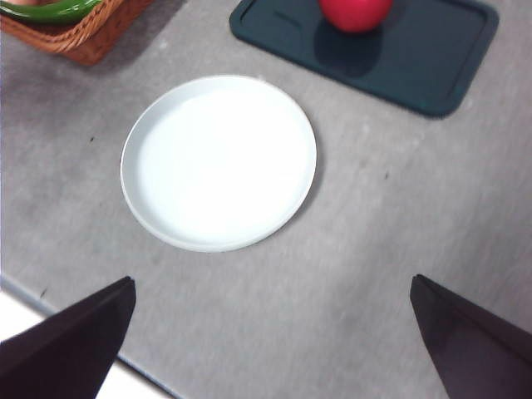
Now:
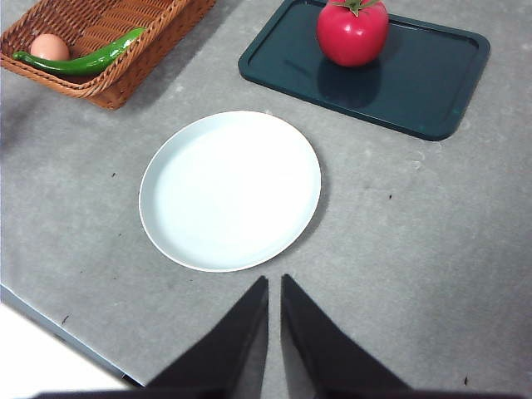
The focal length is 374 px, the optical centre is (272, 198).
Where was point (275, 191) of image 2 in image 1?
[267, 165]
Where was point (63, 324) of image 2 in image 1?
[42, 297]
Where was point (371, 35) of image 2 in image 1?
[376, 1]
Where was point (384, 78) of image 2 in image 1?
[386, 47]
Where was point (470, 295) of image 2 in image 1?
[460, 280]
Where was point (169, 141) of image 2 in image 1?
[154, 105]
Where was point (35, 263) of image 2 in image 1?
[8, 233]
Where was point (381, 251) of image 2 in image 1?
[375, 232]
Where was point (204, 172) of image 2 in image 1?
[192, 141]
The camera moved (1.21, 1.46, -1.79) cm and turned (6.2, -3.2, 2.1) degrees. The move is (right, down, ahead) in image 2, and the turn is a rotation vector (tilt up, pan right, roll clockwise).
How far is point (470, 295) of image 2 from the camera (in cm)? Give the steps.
Same point in image 1: (460, 280)
Lens distortion: small
Without the rotation = (460, 280) rotated by (-6.2, 3.2, -2.1) degrees = (497, 319)
Shift in x = 497 − 470 = 27 px
Pixels from centre = 497 − 272 = 225 px
Depth = (focal length × move right − pixels from centre × move ahead) ÷ shift = (374 × 1.21 − 225 × (-1.79)) ÷ 27 = (452.54 − (-402.75)) ÷ 27 = 855.29 ÷ 27 = 31.7 cm
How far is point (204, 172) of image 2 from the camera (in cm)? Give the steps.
Same point in image 1: (192, 141)
Lens distortion: small
Without the rotation = (192, 141) rotated by (-6.2, 3.2, -2.1) degrees = (213, 185)
Shift in y = 185 − 172 = 13 px
Pixels from centre = 185 − 198 = -13 px
Depth = (focal length × move down − pixels from centre × move ahead) ÷ shift = (374 × 1.46 − (-13) × (-1.79)) ÷ 13 = (546.04 − 23.27) ÷ 13 = 522.77 ÷ 13 = 40.2 cm
